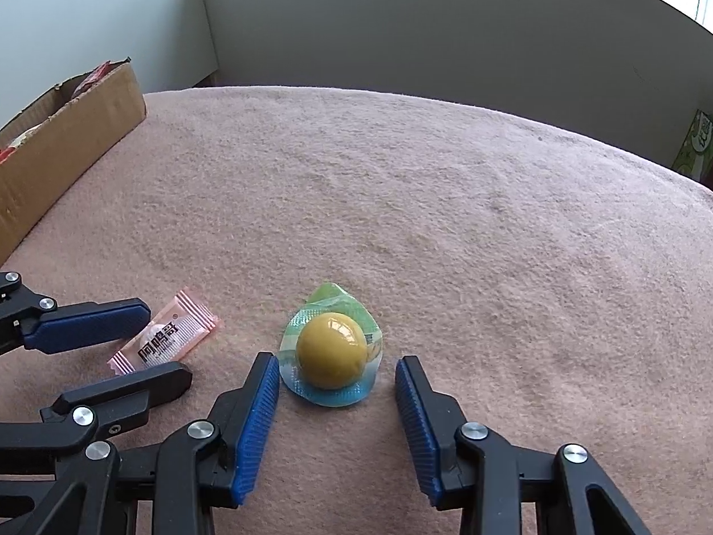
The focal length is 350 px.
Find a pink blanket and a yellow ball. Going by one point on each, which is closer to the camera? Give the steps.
Pink blanket: at (565, 286), depth: about 14.0 cm
Yellow ball: at (331, 350), depth: about 11.2 cm
Comparison: 11.2 < 14.0
Closer to the camera: yellow ball
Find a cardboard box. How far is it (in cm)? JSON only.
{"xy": [81, 128], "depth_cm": 21.0}
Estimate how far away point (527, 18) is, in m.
0.43
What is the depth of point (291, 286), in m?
0.15
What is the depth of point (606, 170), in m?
0.19
